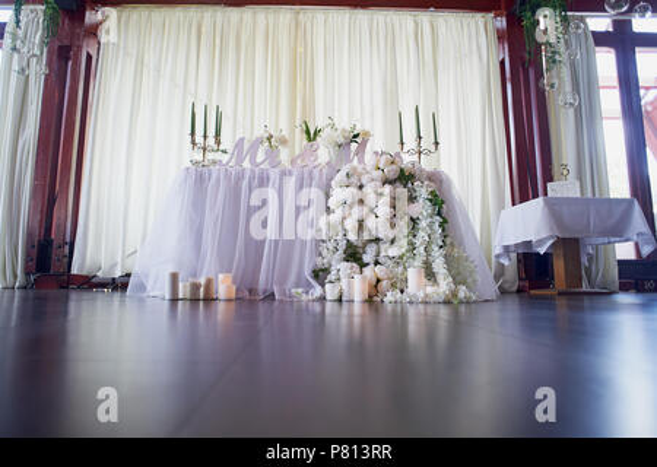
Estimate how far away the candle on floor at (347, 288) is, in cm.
222.3
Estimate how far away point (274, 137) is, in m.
2.979
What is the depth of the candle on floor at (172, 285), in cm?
212.1
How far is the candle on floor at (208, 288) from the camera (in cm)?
220.6
